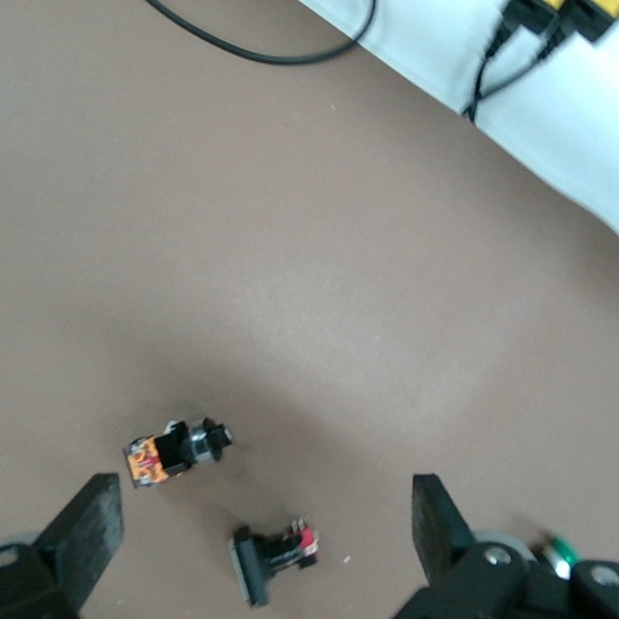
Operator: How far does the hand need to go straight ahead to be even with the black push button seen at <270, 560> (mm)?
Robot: About 195 mm along the axis.
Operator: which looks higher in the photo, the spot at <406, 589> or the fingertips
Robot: The fingertips are higher in the photo.
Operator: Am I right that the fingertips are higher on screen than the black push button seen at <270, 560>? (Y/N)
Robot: Y.
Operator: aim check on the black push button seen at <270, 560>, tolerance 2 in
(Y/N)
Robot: N.
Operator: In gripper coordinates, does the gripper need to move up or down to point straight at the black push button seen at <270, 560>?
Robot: Move down.
